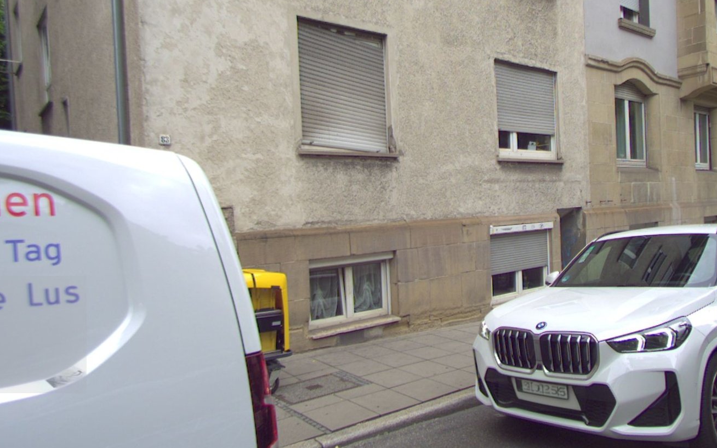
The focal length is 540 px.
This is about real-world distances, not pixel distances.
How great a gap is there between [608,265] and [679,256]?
1040 millimetres

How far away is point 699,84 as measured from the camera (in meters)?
13.1

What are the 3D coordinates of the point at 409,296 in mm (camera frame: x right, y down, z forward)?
(763, 1014, 7856)

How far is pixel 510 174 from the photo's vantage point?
30.6 ft

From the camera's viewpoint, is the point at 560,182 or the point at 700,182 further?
the point at 700,182

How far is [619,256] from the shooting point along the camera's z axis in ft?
18.8

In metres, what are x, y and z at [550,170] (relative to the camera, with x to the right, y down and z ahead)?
(3.66, -0.96, 10.04)

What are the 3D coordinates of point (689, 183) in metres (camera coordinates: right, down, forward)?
(8.67, -1.01, 13.62)

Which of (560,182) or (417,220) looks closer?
(417,220)

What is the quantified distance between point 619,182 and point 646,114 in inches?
97.6

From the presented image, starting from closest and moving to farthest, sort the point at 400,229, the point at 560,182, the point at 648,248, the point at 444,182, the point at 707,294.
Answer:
the point at 707,294 < the point at 648,248 < the point at 400,229 < the point at 444,182 < the point at 560,182

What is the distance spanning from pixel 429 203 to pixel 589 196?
14.6ft

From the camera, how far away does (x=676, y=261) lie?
611 cm

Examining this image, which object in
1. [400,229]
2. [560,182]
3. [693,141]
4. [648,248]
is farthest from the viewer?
[693,141]

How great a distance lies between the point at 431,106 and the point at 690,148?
925cm

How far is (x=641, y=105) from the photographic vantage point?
42.8 ft

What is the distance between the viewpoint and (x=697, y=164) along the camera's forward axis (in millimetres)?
13911

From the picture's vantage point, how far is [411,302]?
7.90 m

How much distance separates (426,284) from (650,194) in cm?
744

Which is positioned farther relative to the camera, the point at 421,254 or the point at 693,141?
the point at 693,141

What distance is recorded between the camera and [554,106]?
10.3m

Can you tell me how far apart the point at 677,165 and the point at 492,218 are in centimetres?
736

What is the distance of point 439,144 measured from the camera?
329 inches
